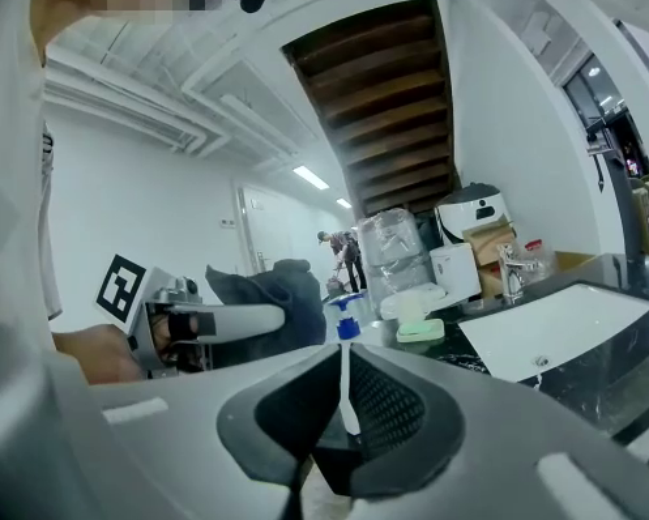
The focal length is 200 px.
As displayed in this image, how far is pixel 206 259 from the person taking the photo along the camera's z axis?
1.799 metres

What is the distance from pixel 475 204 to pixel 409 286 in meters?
0.827

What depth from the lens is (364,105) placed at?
144.2 centimetres

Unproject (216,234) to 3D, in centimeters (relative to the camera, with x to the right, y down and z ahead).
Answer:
(-113.9, -25.5, 196.0)

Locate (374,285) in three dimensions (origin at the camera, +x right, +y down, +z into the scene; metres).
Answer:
(0.414, 0.217, 1.619)

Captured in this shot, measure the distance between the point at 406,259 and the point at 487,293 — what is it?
679mm

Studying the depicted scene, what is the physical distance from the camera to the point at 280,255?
9.348ft

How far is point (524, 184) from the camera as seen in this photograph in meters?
0.896

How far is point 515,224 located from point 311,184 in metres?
3.642

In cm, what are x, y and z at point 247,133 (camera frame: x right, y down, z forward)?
(-89.9, -139.6, 193.7)

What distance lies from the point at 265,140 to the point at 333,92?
94.5cm

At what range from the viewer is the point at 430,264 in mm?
1470

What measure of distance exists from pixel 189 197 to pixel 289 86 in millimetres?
1388

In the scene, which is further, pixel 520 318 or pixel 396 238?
pixel 396 238

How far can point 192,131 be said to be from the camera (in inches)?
57.68

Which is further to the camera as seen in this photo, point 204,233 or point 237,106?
point 204,233

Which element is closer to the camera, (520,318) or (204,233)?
(520,318)

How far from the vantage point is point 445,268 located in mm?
1114

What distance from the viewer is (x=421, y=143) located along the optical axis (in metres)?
1.779

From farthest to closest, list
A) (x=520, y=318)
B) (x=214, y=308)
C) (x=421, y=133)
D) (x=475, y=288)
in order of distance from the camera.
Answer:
(x=421, y=133)
(x=475, y=288)
(x=520, y=318)
(x=214, y=308)

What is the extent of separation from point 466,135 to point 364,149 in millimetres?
1046

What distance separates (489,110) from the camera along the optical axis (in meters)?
0.936

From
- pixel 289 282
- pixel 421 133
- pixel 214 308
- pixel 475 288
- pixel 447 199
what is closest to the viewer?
pixel 214 308
